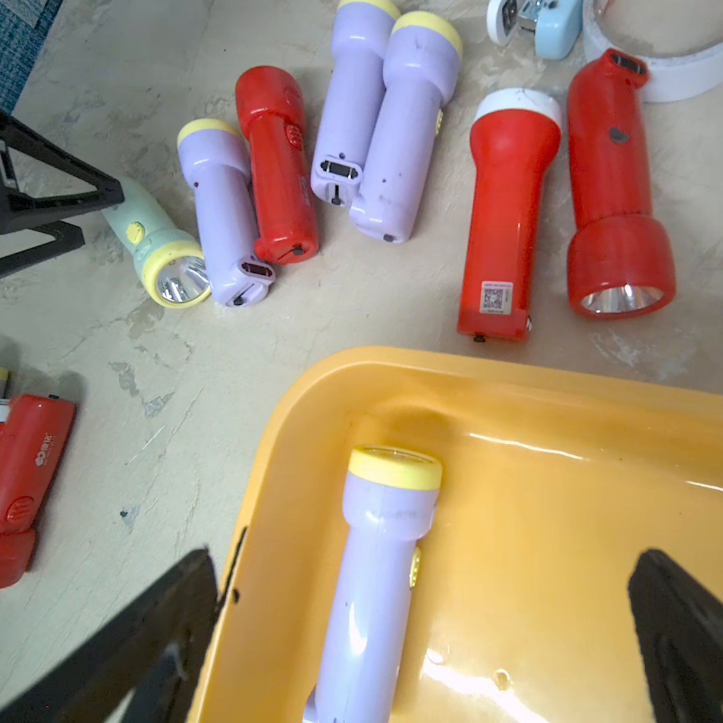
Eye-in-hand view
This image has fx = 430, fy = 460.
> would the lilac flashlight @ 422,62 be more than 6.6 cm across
No.
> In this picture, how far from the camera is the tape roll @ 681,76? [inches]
Maybe 8.6 in.
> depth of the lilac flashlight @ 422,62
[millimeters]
249 mm, roughly.
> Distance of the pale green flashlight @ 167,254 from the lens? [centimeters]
Maybe 28.2 cm.
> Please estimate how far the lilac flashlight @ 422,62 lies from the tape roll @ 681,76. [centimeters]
13.8 cm or so.
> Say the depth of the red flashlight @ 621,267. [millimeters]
187 mm.
